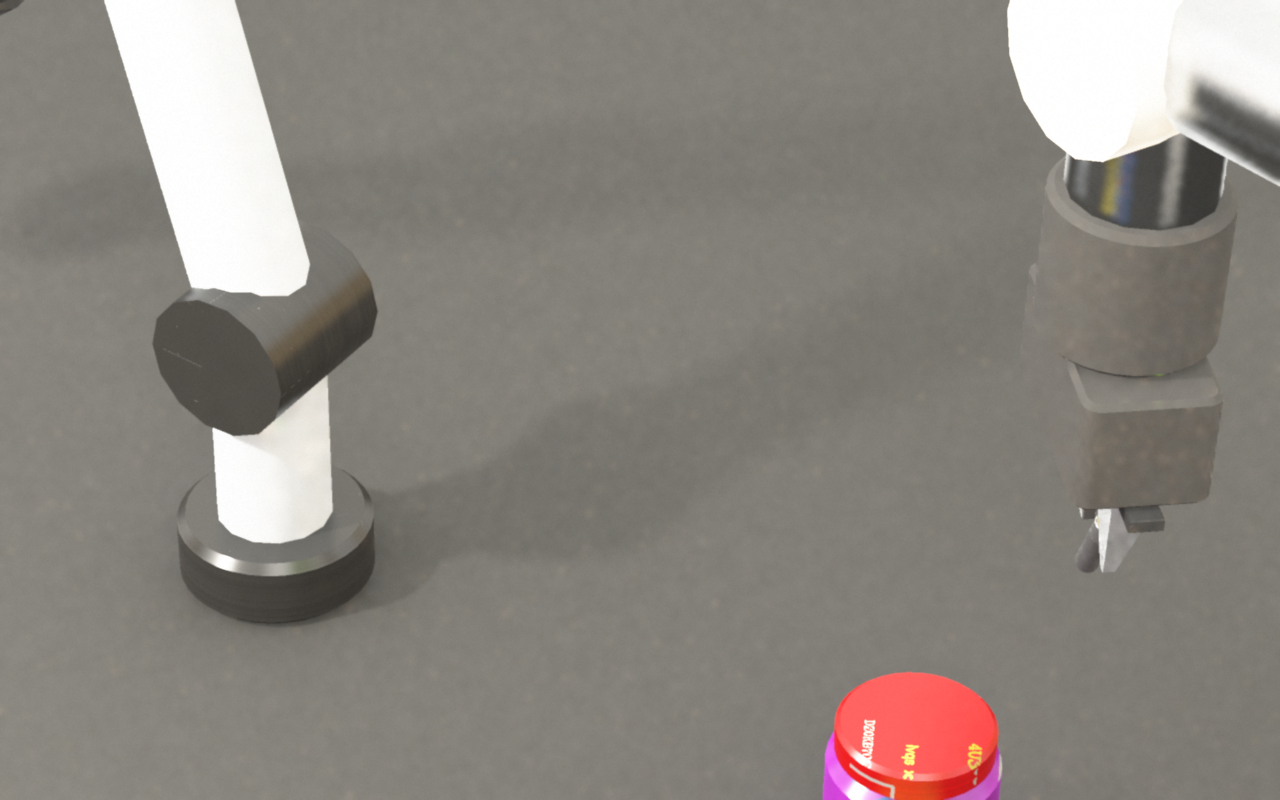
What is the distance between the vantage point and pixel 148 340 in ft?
6.02

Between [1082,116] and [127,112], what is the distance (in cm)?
80.3

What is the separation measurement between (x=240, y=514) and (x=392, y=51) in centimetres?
49.7

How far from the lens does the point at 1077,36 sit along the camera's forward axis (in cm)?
133.5

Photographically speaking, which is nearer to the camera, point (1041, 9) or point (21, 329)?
point (1041, 9)

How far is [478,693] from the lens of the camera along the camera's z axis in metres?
1.62

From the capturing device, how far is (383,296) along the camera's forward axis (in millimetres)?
1871

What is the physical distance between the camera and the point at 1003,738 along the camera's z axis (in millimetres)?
1602

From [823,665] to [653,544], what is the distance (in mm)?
115

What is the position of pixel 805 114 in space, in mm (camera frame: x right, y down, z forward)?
(92, -159, 2024)

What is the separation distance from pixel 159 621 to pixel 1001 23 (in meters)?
0.70

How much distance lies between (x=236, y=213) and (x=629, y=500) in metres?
0.28

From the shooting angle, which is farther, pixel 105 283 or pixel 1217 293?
pixel 105 283

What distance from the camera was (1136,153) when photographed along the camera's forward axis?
1360 mm

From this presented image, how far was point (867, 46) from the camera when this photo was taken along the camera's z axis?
2.08 meters

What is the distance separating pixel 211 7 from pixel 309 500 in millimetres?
245

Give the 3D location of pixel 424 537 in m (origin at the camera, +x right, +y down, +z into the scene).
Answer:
(-0.101, 0.065, 1.710)

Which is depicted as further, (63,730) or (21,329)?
(21,329)

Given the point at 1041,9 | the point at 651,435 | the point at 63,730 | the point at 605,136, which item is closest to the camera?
the point at 1041,9

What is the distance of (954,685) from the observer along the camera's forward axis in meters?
1.47

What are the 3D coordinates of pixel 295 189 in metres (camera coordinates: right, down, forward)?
(-0.185, -0.113, 1.952)

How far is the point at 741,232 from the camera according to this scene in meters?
1.93

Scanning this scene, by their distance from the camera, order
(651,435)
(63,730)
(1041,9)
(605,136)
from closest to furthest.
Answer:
(1041,9) < (63,730) < (651,435) < (605,136)
